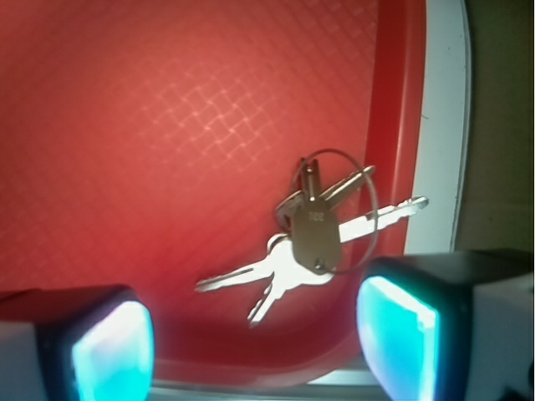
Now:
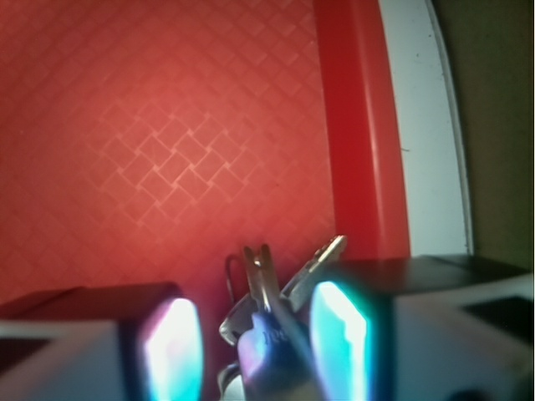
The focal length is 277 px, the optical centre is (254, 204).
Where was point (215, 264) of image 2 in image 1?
[278, 167]
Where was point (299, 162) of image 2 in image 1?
[348, 108]
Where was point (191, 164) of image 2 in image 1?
[274, 95]
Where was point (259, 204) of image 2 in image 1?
[315, 132]
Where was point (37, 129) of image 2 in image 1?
[169, 51]
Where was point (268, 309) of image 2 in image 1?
[313, 200]
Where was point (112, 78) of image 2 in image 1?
[227, 25]
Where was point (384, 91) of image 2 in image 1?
[417, 67]
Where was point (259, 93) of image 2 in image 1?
[329, 54]
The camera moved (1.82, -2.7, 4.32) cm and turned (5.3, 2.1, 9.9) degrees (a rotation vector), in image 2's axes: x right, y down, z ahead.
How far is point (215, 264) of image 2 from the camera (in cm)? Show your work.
Match in image 1: (278, 167)
Lens distortion: small
With the camera's turn undone = (278, 167) rotated by (-5.3, -2.1, -9.9) degrees = (263, 190)
Shift in y = 190 − 264 = -74 px
Pixels from centre = 190 − 204 = -14 px
Depth = (focal length × move down − pixels from centre × move ahead) / shift = (277 × (-2.7) − (-14) × 4.32) / (-74) = (-747.9 − (-60.48)) / (-74) = -687.42 / (-74) = 9.3 cm
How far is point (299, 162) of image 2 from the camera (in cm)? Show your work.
Match in image 1: (348, 108)
Lens distortion: small
With the camera's turn undone = (348, 108) rotated by (-5.3, -2.1, -9.9) degrees = (319, 123)
Shift in y = 123 − 162 = -39 px
Pixels from centre = 123 − 204 = -81 px
Depth = (focal length × move down − pixels from centre × move ahead) / shift = (277 × (-2.7) − (-81) × 4.32) / (-39) = (-747.9 − (-349.92)) / (-39) = -397.98 / (-39) = 10.2 cm
